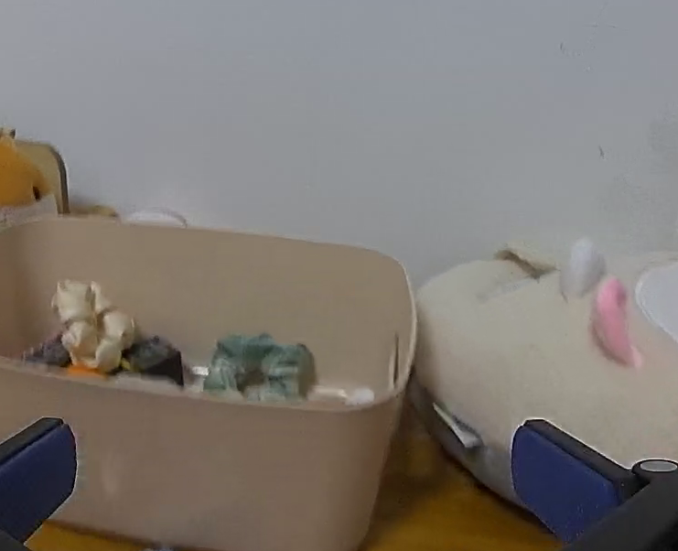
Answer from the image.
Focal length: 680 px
1. If I drew a straight line from the beige bin at pixel <159, 450> to the green scrunchie at pixel <260, 367>, how long would it be? In mm, please.
179 mm or so.
2. In this picture, how far from the camera is the beige bin at pixel <159, 450>? In mm, please.
Approximately 304 mm.
3. How far is the cream scrunchie at pixel <91, 320> from where the picture was taken? In mm, please.
The depth is 440 mm.
4. Compute the depth of the green scrunchie at pixel <260, 367> in camera coordinates. In mm, please.
Roughly 480 mm.
5. Point <463, 385> further away than point <530, 195>? Yes or no?
No.
6. distance from camera to point <623, 338>? In mm, please.
It's about 326 mm away.
7. How far back from the lens is point <84, 421>? In mm, please.
299 mm, roughly.
